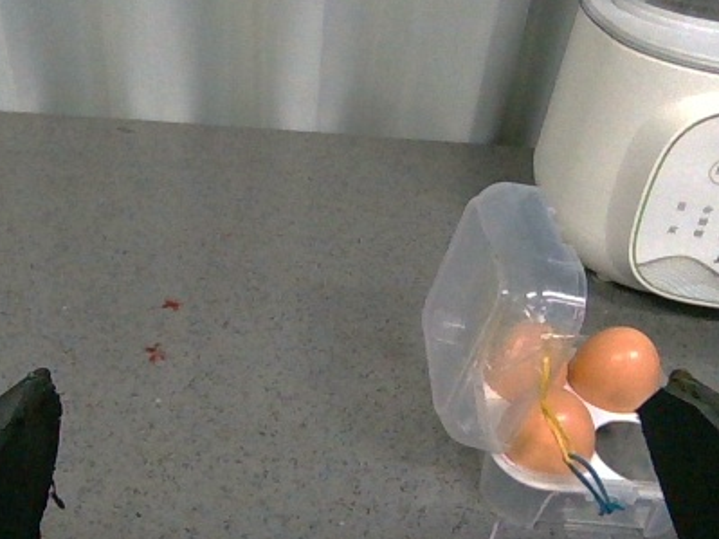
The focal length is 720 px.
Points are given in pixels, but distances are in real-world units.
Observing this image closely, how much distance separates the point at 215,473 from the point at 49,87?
48.7 centimetres

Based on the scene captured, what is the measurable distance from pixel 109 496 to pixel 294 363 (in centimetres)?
13.3

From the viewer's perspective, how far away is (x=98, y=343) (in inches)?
16.31

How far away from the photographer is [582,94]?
494 millimetres

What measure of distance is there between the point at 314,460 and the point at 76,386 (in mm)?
137

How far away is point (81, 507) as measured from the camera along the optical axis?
0.321 metres

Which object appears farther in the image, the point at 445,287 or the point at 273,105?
the point at 273,105

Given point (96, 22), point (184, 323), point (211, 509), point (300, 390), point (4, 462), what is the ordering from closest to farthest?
point (4, 462) < point (211, 509) < point (300, 390) < point (184, 323) < point (96, 22)

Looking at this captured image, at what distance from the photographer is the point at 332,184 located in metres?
0.629

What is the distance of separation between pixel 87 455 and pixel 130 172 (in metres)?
0.327

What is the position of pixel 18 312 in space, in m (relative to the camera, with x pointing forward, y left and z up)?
(0.429, 0.212, -0.027)

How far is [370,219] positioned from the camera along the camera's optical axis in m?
0.582

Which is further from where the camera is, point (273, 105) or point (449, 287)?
point (273, 105)

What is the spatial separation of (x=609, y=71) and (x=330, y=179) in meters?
0.258

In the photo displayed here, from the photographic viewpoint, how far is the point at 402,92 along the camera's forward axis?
691mm

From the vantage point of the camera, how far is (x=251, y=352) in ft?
1.396

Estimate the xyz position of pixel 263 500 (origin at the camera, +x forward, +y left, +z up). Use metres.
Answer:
(0.339, 0.045, -0.108)

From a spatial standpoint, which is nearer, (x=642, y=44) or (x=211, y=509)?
(x=211, y=509)

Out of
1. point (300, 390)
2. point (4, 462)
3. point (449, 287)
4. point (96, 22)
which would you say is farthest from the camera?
point (96, 22)

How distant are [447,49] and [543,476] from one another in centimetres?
45.2

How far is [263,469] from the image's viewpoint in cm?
35.4

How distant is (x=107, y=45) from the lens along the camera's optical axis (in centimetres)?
65.3

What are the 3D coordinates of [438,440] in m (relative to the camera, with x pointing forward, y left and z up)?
(0.385, -0.041, -0.089)
